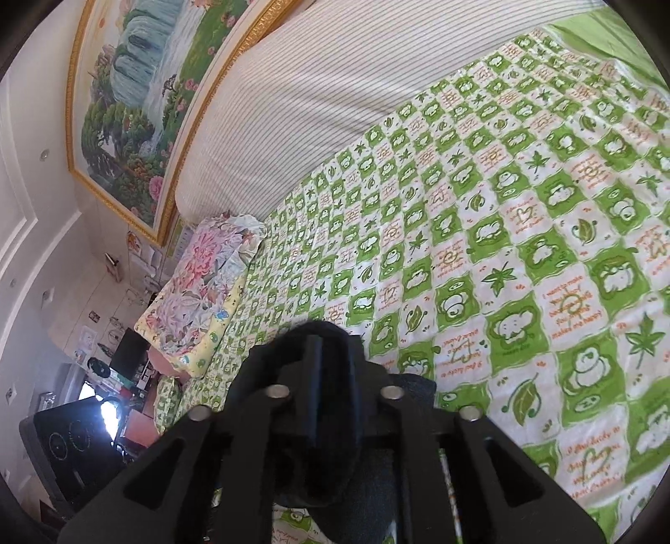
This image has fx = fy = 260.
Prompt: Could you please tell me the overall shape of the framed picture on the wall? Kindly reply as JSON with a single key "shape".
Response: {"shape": "rectangular"}

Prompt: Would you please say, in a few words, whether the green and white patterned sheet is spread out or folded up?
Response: Spread out

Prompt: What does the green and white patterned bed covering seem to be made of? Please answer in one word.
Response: Fabric

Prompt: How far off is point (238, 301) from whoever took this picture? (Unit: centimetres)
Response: 67.6 cm

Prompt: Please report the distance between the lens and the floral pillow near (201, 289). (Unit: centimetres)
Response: 63.2 cm

